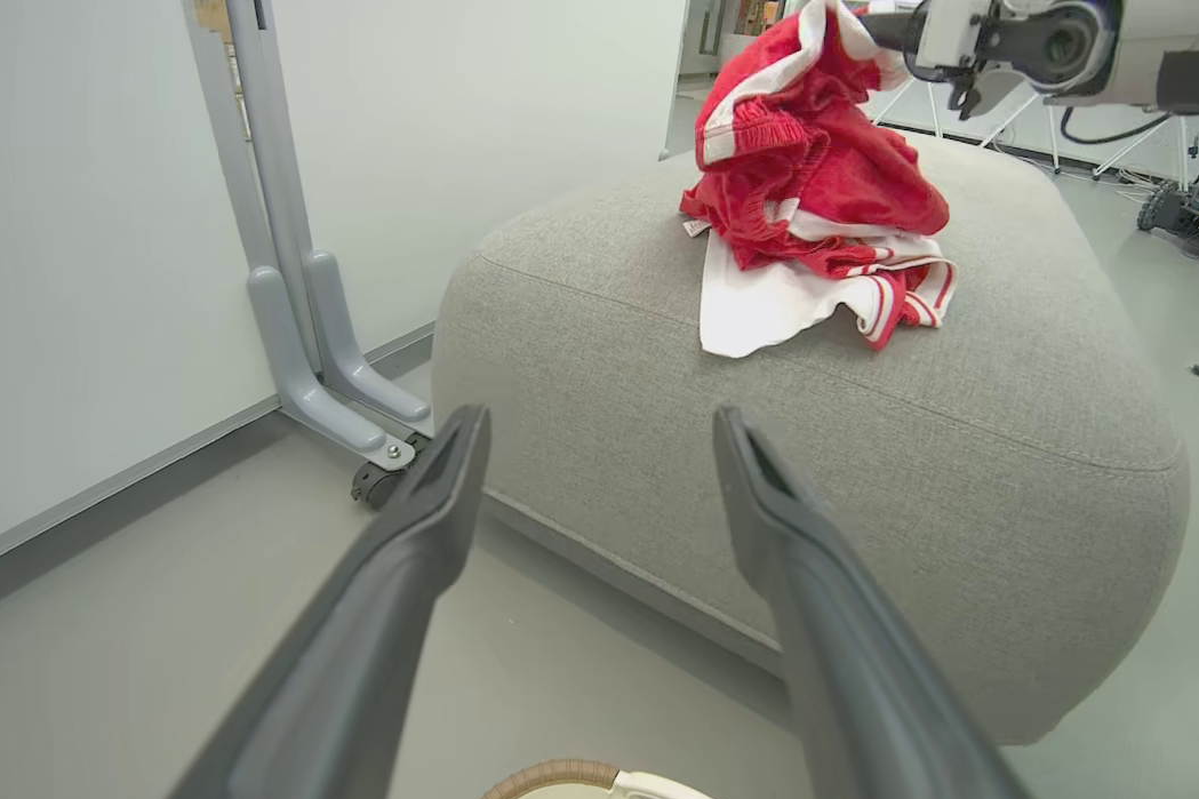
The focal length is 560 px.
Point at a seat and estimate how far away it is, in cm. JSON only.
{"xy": [882, 458], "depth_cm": 32.8}
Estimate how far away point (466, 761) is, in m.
0.44
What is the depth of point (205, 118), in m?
0.51
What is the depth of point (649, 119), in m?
1.23
